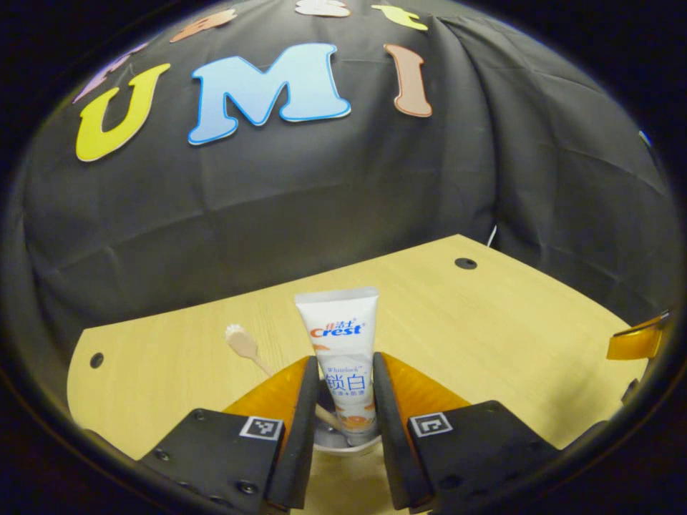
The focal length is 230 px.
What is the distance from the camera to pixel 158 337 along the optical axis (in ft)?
1.164

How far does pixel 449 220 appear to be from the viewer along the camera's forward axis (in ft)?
2.208

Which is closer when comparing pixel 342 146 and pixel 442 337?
pixel 442 337

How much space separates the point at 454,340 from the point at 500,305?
15.5 centimetres

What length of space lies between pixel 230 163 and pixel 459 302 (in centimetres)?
57.1

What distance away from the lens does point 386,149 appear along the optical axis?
0.517 metres

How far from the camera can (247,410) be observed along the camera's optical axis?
0.068 metres

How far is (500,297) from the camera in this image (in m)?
0.397

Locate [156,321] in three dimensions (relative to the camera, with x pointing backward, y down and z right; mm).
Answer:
(-409, 178, -468)

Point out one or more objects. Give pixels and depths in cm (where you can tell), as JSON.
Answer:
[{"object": "toothbrush", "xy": [245, 346]}, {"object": "toothpaste", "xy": [339, 350], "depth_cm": 10.5}, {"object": "cup", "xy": [341, 445]}]

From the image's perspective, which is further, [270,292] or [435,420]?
[270,292]

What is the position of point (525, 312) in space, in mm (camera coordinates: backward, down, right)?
(-340, 123, 366)

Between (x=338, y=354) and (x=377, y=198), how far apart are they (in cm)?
51.4

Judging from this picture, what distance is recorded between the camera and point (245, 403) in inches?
2.86

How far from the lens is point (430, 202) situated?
2.045 feet

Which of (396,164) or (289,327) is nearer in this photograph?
(289,327)

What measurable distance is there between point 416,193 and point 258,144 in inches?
17.08

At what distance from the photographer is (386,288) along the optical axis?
482 millimetres
